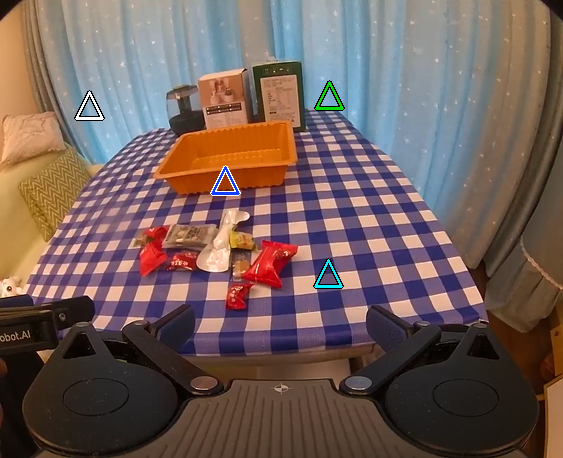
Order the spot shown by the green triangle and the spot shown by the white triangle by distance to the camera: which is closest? The spot shown by the green triangle.
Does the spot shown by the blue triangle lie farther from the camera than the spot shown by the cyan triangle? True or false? True.
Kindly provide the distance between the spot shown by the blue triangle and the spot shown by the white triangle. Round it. 130 centimeters.
